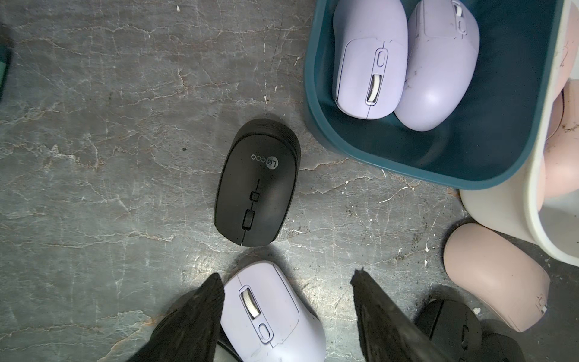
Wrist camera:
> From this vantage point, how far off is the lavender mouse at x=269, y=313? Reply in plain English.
Maybe 5.9 inches.
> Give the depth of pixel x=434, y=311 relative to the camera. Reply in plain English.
I'd estimate 7.3 inches.
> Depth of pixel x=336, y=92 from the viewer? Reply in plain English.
It's roughly 6.7 inches from the lens.
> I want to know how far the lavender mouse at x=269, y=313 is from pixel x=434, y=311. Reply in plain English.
roughly 6.1 inches
